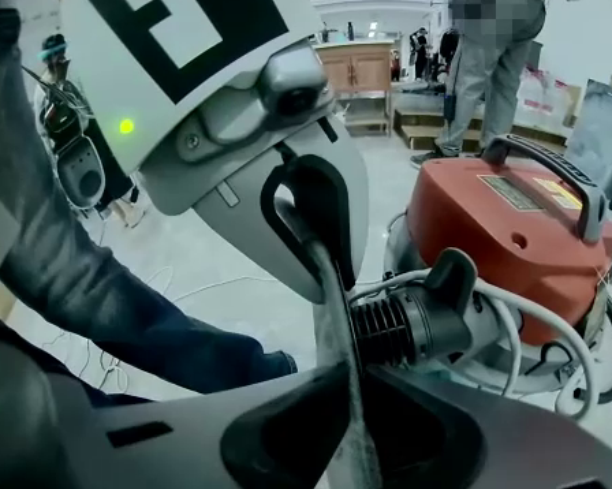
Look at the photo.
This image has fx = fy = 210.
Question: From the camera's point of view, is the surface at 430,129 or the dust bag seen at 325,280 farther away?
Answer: surface at 430,129

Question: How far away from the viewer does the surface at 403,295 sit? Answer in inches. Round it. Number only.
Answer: 5

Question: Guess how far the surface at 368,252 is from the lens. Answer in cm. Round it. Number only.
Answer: 71

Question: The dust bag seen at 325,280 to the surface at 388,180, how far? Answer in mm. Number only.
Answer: 1088

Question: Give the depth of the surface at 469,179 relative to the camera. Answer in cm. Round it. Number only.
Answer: 14

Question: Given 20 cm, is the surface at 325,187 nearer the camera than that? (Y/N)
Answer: Y

